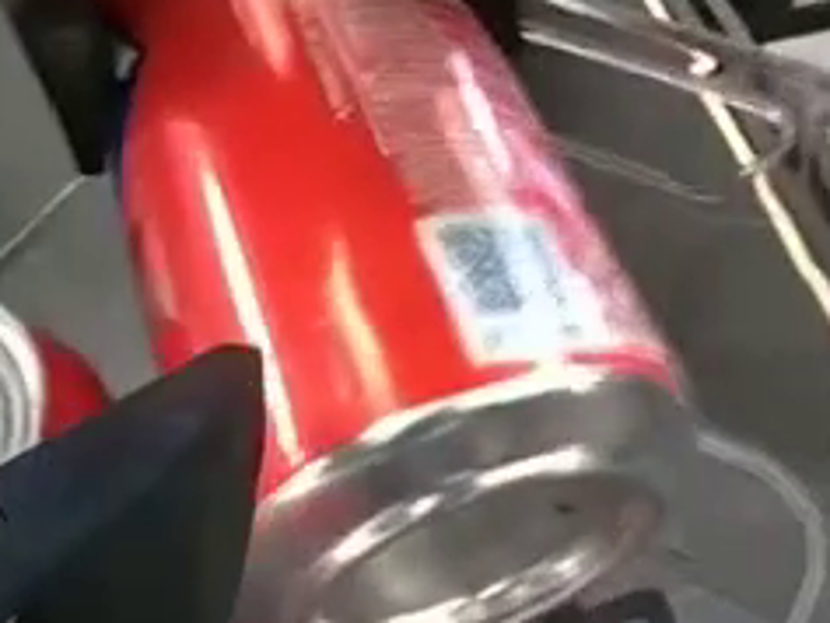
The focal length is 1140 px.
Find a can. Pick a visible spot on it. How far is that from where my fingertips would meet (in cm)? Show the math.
Where the fingertips would meet: at (561, 409), depth ~ 11.0 cm
Can: at (362, 232), depth ~ 13.3 cm
Forward = object depth - fingertip depth = 13.3 - 11.0 = 2.3 cm
Right of the fingertips ~ -2.1 cm
Down from the fingertips ~ -1.6 cm
Distance = sqrt(forward**2 + right**2 + down**2) = sqrt(2.3**2 + (-2.1)**2 + (-1.6)**2) = 3.5 cm
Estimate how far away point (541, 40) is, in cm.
37.7
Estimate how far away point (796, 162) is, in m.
0.332
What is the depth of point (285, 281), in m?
0.134
